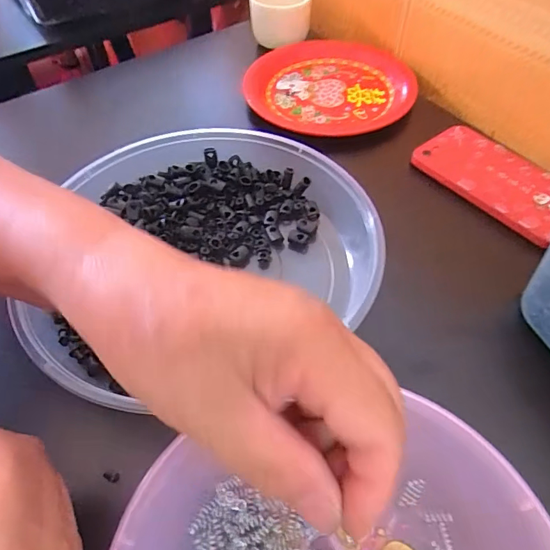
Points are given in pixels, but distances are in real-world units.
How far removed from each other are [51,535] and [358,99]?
423 mm

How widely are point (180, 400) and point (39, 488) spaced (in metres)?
0.07

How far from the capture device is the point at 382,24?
19.56 inches

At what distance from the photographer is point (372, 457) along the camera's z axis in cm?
13.3

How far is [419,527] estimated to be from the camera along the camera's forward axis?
8.31 inches

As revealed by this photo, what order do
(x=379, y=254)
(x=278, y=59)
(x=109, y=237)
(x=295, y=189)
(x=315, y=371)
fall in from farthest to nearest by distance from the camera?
(x=278, y=59)
(x=295, y=189)
(x=379, y=254)
(x=109, y=237)
(x=315, y=371)

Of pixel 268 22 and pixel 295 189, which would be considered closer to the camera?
pixel 295 189

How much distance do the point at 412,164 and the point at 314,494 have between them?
0.30m

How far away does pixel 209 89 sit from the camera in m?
0.54

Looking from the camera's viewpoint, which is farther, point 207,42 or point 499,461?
point 207,42

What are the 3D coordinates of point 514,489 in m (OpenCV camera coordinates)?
(0.109, 0.098, 0.195)

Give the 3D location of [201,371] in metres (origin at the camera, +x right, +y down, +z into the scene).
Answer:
(-0.023, 0.030, 0.130)

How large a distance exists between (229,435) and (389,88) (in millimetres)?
398

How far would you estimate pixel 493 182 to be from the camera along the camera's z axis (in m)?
0.35

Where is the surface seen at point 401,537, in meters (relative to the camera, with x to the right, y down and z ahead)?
(0.062, 0.130, 0.210)

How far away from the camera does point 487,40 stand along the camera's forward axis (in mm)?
378

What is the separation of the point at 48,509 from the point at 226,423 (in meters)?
0.08

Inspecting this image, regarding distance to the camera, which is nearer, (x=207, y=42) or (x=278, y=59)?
(x=278, y=59)

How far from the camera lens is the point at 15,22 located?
0.72 meters

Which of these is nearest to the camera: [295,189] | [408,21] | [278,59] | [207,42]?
[295,189]

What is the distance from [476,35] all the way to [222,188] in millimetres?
252

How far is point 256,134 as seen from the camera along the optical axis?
13.58 inches

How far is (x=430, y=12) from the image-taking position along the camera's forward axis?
15.37 inches
